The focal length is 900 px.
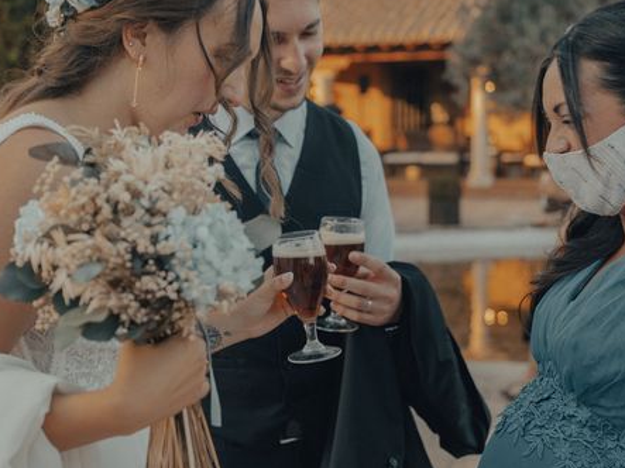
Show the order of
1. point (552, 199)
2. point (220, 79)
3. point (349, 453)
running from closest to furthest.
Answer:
point (220, 79) → point (349, 453) → point (552, 199)

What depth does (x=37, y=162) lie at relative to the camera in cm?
161

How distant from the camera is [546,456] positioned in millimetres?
1919

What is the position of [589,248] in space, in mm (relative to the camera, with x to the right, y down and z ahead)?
(722, 38, 2308)

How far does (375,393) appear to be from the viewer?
227 centimetres

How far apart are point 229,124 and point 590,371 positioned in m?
1.28

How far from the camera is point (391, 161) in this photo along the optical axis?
26.2 metres

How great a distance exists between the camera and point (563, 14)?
544 inches

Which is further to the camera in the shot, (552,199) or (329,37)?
(329,37)

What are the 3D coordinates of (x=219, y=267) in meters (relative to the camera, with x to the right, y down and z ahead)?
(-0.14, 0.05, 1.35)

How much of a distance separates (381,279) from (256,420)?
49 centimetres

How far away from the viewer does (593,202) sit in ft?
6.60

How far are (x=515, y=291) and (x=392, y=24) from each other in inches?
592

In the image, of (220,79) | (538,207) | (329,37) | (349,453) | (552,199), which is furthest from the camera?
(329,37)

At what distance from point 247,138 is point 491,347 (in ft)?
23.6

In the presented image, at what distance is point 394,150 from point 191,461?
86.8 ft

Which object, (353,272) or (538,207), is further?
(538,207)

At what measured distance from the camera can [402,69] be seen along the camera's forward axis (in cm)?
2828

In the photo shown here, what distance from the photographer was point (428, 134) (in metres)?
27.3

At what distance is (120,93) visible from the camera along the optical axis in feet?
6.10

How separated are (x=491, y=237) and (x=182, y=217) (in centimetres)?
1562

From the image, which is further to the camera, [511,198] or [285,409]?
[511,198]

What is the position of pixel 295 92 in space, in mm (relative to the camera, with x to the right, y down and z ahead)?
(-46, -389, 2474)
